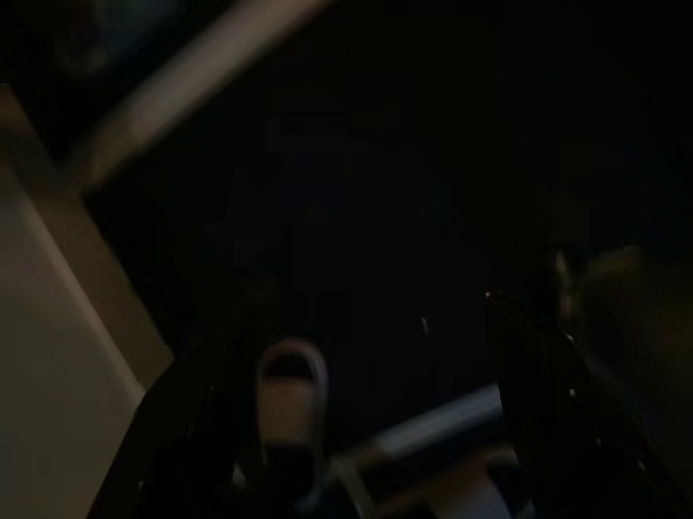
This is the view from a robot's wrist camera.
The depth of point 474,416 is 59.5 centimetres.
The depth of point 140,295 is 67.3 centimetres.
The depth of point 173,412 is 6.8 centimetres.
The depth of point 114,380 is 57.0 centimetres.
